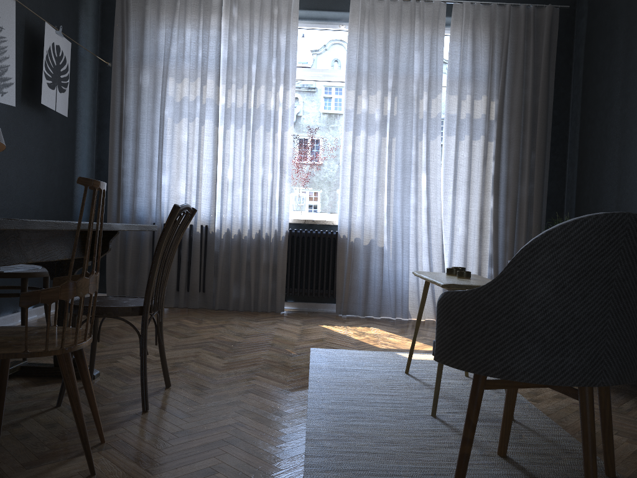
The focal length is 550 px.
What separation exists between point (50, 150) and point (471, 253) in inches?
139

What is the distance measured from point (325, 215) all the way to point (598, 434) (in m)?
3.41

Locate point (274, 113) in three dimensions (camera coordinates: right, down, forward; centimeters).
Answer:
(-39, -117, 481)

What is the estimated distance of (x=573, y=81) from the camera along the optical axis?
196 inches

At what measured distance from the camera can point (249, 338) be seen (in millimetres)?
3670

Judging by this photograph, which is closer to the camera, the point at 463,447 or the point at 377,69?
the point at 463,447

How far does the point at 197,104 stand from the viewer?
487cm

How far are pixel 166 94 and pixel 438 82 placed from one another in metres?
2.39

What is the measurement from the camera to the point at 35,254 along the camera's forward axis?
2052mm

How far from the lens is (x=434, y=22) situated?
4.76 meters

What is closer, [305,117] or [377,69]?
[377,69]

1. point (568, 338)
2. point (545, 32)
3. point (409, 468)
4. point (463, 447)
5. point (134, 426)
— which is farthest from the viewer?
point (545, 32)

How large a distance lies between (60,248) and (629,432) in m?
2.38

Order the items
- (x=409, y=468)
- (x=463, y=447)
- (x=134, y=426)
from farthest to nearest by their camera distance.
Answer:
(x=134, y=426)
(x=409, y=468)
(x=463, y=447)

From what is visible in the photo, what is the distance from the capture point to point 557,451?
191 cm

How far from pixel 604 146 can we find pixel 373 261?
6.80ft

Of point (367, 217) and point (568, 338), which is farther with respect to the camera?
point (367, 217)

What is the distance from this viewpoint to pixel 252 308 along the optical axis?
4.83 m

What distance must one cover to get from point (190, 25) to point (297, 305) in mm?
2645

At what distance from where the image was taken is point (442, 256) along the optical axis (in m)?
4.84

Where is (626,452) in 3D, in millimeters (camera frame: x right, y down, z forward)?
(1085, 721, 1946)

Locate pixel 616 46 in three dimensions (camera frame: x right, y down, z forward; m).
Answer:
(2.31, -1.55, 4.27)

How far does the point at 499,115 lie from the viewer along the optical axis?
4792 mm
